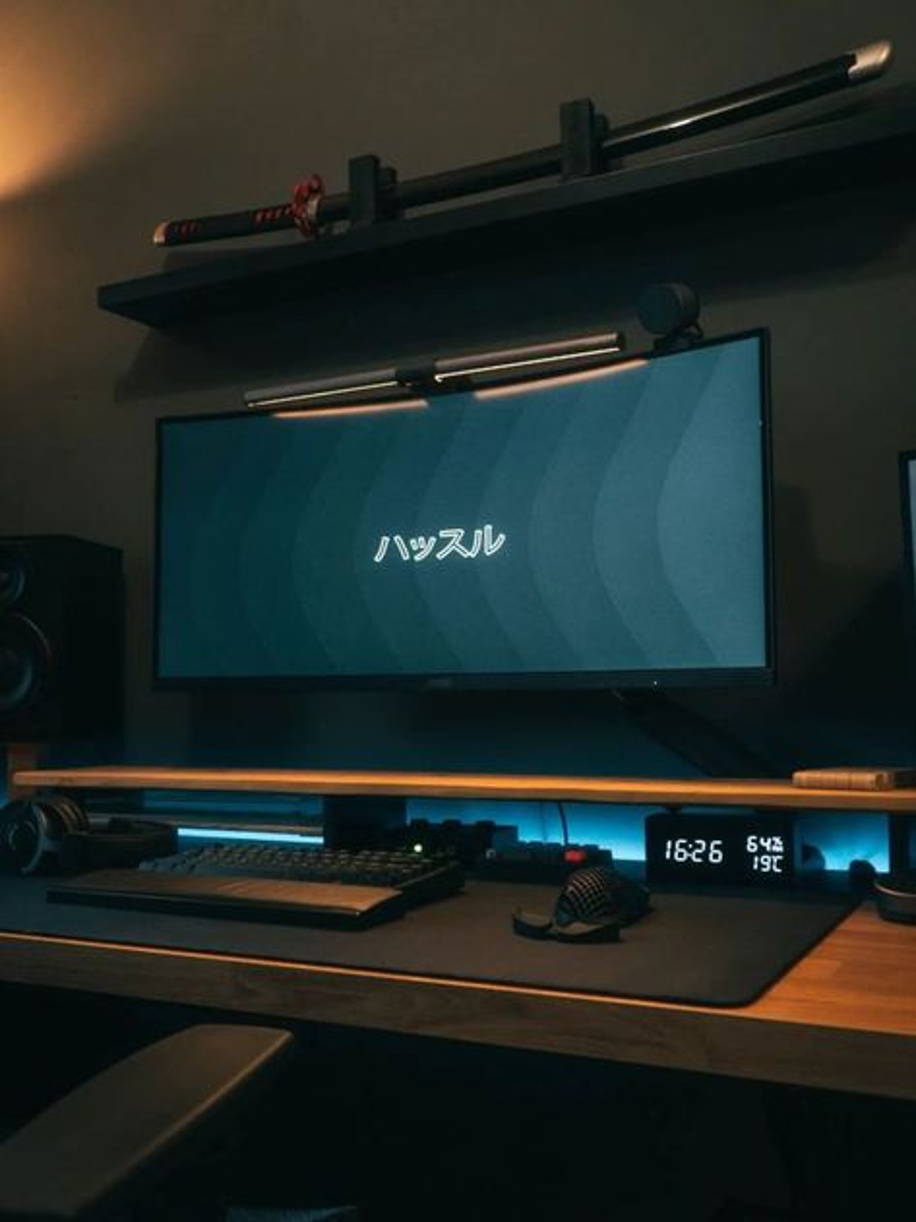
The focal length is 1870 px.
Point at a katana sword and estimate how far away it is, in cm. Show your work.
Location: (549, 155)
Opposite edges: (159, 243), (885, 68)
Apparent size = √((885 − 159)² + (243 − 68)²) = 747 px
True size ≈ 96.9 cm
Distance from the camera = focal length × true size / apparent size = 1870 × 96.9 / 747 = 242.6 cm
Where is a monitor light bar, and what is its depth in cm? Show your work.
Location: (434, 374)
Opposite edges: (248, 405), (624, 343)
Apparent size = √((624 − 248)² + (405 − 343)²) = 381 px
True size ≈ 48.8 cm
Distance from the camera = focal length × true size / apparent size = 1870 × 48.8 / 381 = 239.5 cm
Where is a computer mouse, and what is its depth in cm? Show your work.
Location: (587, 907)
Opposite edges: (516, 930), (647, 889)
Apparent size = √((647 − 516)² + (930 − 889)²) = 137 px
True size ≈ 13.4 cm
Distance from the camera = focal length × true size / apparent size = 1870 × 13.4 / 137 = 182.9 cm
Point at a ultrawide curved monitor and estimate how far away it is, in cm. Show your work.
Location: (481, 531)
Opposite edges: (161, 566), (765, 502)
Apparent size = √((765 − 161)² + (566 − 502)²) = 607 px
True size ≈ 74.9 cm
Distance from the camera = focal length × true size / apparent size = 1870 × 74.9 / 607 = 230.7 cm
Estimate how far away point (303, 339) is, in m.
2.757
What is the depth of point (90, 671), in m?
2.674
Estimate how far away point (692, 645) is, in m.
2.138
